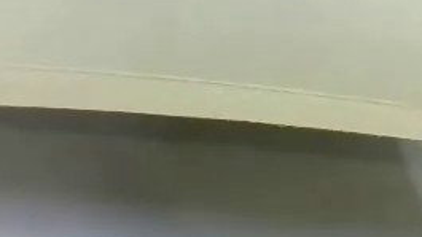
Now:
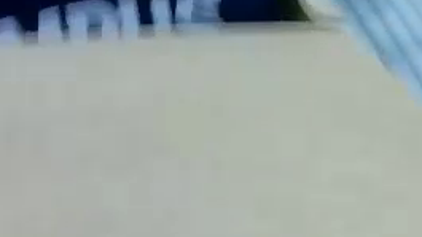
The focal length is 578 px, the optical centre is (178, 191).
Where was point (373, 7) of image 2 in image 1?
out of view
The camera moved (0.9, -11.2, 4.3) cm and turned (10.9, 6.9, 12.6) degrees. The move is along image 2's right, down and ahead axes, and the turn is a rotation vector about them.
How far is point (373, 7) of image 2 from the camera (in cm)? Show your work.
Match in image 1: out of view, so can't triangulate
Depth by eye ~ 63.4 cm
